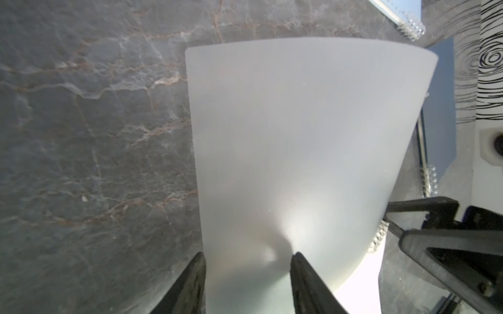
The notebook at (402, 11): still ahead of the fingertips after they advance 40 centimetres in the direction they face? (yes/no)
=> No.
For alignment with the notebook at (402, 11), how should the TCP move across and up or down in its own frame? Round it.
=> 18 centimetres right, 14 centimetres up.
